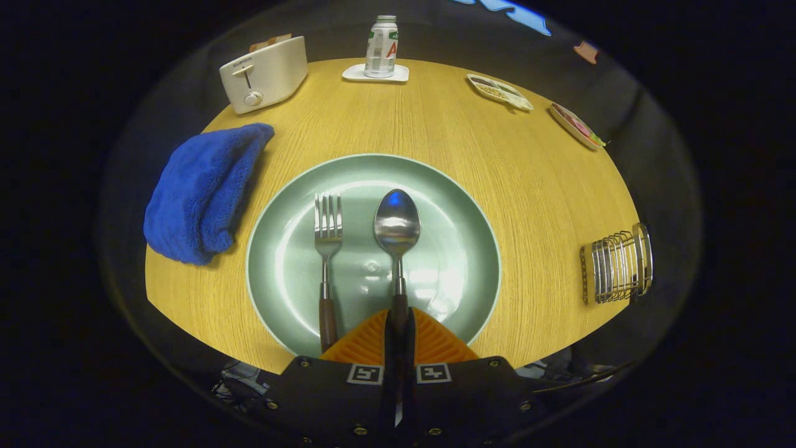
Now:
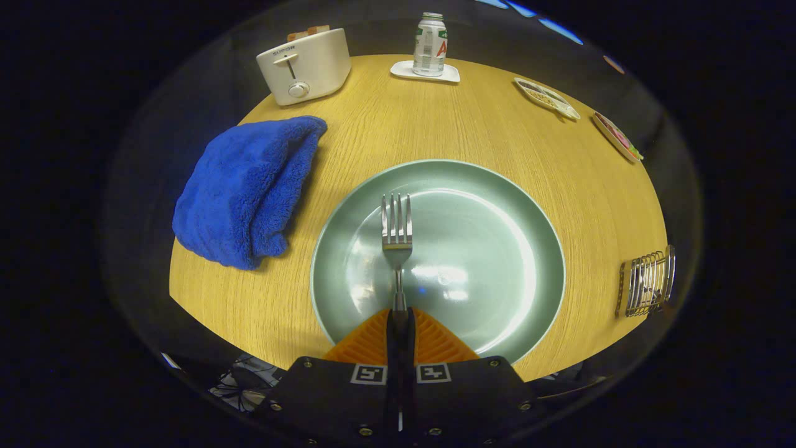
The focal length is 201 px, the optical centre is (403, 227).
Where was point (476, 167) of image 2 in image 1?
[399, 158]
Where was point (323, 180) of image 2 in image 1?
[265, 181]
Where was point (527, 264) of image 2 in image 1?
[460, 251]
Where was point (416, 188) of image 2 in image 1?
[347, 182]
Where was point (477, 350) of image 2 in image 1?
hidden
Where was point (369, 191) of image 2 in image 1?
[301, 187]
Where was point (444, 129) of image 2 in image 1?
[380, 127]
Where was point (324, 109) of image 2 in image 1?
[275, 116]
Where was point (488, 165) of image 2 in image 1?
[421, 157]
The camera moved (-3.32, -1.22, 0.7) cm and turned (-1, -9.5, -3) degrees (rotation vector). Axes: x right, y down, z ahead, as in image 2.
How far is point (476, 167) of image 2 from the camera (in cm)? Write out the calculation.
Match in image 1: (399, 158)
Lens distortion: too large to triangulate
Estimated depth ≈ 14.9 cm
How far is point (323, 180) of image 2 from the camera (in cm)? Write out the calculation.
Match in image 1: (265, 181)
Lens distortion: too large to triangulate
Estimated depth ≈ 18.0 cm
